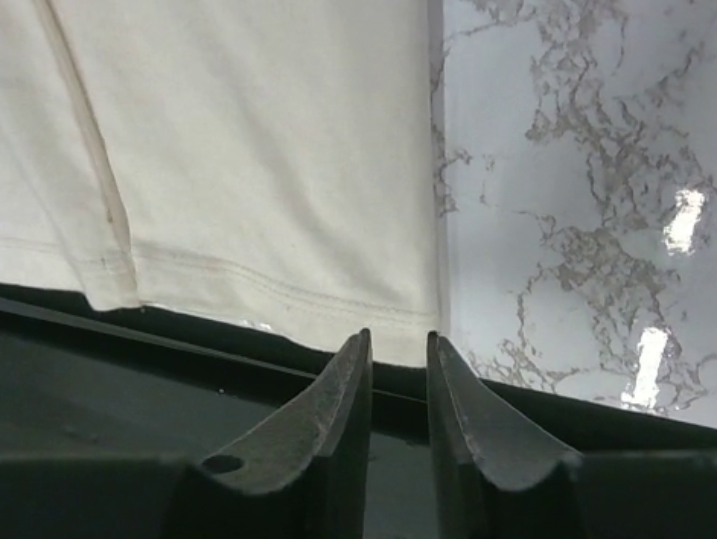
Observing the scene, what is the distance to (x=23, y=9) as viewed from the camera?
0.592 ft

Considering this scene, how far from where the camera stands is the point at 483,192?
15.1 centimetres

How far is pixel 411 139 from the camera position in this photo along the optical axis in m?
0.151

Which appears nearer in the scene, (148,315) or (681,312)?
(681,312)

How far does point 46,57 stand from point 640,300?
7.33 inches

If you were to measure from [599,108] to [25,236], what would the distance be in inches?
8.54

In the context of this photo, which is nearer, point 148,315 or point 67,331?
point 148,315

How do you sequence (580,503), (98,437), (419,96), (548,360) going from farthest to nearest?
(98,437), (548,360), (419,96), (580,503)

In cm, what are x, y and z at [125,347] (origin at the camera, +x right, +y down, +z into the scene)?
(-10.1, 3.4, 26.8)

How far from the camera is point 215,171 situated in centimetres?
18.4

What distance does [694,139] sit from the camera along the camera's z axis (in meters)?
0.123

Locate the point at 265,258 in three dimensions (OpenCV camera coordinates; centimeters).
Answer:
(-2.9, -0.4, 19.4)

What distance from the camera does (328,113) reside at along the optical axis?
157 millimetres

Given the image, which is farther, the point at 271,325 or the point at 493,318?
the point at 271,325

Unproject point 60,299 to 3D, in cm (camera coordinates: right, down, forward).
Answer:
(-12.7, 1.3, 26.4)

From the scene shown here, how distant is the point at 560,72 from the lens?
0.127m

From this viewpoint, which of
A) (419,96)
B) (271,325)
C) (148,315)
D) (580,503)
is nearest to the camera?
(580,503)

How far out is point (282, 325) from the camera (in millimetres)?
198

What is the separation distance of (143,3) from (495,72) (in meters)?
0.096

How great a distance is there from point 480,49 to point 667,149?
0.047m

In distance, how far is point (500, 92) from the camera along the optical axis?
135mm

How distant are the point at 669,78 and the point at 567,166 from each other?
29 millimetres
